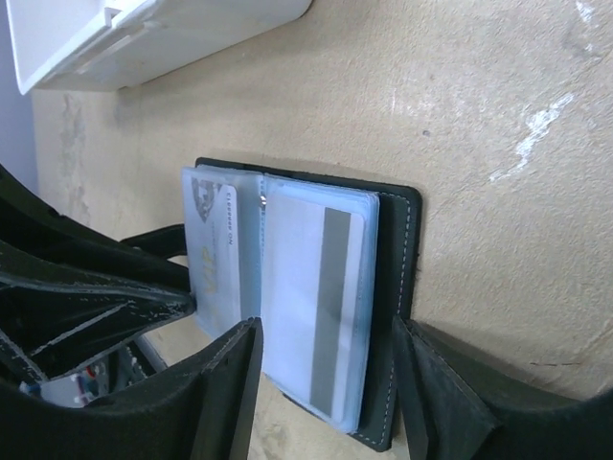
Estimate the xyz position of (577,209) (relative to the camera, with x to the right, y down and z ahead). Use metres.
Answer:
(0.072, -0.005, 0.105)

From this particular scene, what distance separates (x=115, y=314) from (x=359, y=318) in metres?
0.137

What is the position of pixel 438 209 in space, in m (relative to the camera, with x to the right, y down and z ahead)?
(0.044, -0.007, 0.137)

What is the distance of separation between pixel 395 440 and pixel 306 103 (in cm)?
14.4

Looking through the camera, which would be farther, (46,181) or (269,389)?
(46,181)

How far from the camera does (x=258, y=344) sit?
0.449 ft

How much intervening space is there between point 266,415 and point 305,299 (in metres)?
0.101

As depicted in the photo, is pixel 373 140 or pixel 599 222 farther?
pixel 373 140

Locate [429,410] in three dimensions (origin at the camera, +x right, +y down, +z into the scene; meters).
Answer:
(0.029, 0.042, 0.095)

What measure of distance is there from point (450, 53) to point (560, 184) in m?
0.053

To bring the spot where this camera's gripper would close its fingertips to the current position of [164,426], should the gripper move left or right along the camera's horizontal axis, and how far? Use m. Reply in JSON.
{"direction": "left", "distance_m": 0.029}

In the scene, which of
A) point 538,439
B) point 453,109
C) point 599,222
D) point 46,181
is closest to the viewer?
point 538,439

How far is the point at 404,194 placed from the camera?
0.465ft

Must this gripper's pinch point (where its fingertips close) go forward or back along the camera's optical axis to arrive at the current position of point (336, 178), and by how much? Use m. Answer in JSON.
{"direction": "forward", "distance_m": 0.021}

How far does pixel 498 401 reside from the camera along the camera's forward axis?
0.065m

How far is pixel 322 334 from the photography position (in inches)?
6.56

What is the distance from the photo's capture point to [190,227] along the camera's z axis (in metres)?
0.230

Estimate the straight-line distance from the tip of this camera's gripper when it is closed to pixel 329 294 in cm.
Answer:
1.4

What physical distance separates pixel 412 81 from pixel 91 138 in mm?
369

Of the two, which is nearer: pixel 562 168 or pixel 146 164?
pixel 562 168

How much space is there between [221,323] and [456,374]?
0.518ft

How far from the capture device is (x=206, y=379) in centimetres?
8.5

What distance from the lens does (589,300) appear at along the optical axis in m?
0.105

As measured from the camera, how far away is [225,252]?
206mm

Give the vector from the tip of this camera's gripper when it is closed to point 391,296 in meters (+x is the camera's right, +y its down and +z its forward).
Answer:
(0.023, -0.004, 0.001)

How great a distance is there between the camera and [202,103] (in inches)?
9.70

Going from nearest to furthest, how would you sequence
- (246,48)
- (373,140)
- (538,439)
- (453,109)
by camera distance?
(538,439)
(453,109)
(373,140)
(246,48)
